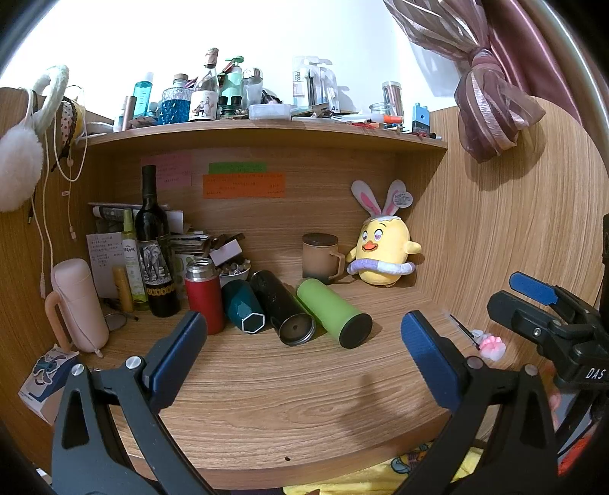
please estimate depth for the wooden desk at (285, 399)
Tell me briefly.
Approximately 25.3 centimetres.
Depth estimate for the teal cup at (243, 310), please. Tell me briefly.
Maybe 37.4 centimetres.
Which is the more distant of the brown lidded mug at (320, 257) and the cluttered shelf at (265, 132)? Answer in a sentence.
The brown lidded mug is more distant.
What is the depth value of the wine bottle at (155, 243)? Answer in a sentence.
The camera is 36.2 centimetres from the wine bottle at (155, 243).
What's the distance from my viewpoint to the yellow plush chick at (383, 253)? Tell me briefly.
About 52.9 centimetres from the camera.
